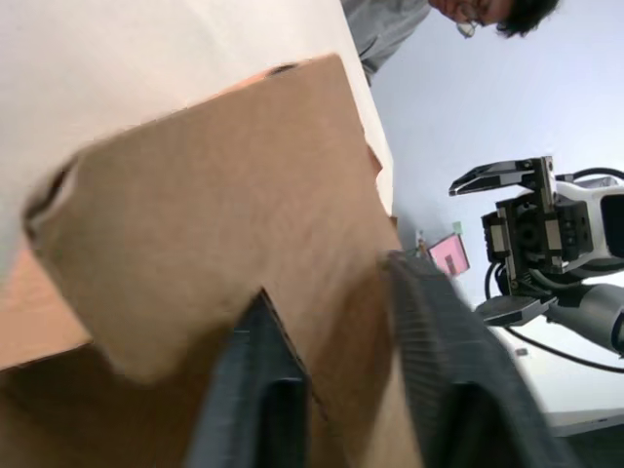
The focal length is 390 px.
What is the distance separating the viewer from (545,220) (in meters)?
0.236

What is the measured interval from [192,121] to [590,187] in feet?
0.889

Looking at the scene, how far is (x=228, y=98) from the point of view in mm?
79

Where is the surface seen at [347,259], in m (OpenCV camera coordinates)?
(0.010, 0.008, 0.104)

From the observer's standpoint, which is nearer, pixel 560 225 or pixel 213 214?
pixel 213 214

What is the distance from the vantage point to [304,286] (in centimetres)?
9.1

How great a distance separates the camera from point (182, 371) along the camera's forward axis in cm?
7.0

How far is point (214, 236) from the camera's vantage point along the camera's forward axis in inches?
2.97

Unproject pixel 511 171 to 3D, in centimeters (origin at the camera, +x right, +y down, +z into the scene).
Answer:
(12.3, -3.7, 23.4)

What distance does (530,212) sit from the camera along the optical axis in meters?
0.246

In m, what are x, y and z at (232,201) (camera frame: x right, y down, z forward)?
(-0.016, -0.006, 0.079)

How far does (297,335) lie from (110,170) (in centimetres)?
5.1

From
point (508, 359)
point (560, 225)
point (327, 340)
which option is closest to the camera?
point (508, 359)

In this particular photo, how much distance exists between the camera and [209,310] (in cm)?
7.4

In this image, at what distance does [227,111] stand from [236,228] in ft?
0.079

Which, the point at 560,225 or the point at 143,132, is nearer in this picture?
the point at 143,132

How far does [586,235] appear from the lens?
0.232 m

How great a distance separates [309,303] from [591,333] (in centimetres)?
37.6

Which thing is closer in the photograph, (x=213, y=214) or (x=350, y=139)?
(x=213, y=214)

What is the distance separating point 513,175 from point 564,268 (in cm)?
6.8

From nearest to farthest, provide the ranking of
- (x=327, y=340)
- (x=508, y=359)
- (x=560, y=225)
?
(x=508, y=359) → (x=327, y=340) → (x=560, y=225)

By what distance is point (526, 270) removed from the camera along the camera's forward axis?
0.261m

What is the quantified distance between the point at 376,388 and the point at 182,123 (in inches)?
3.02
